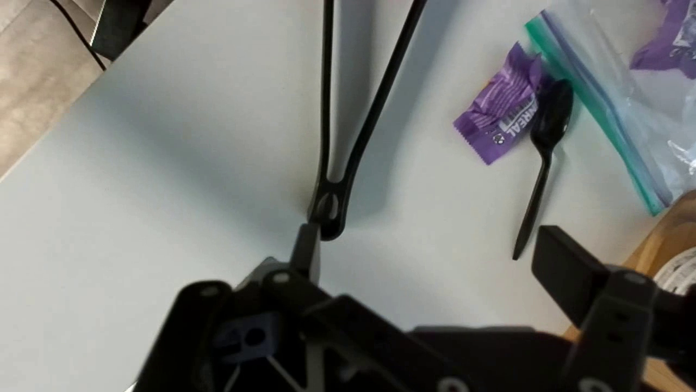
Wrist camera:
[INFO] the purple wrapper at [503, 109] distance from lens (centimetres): 26.7
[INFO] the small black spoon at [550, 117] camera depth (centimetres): 27.4
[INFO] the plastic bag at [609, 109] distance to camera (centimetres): 28.1
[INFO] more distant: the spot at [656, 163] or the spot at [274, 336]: spot at [656, 163]
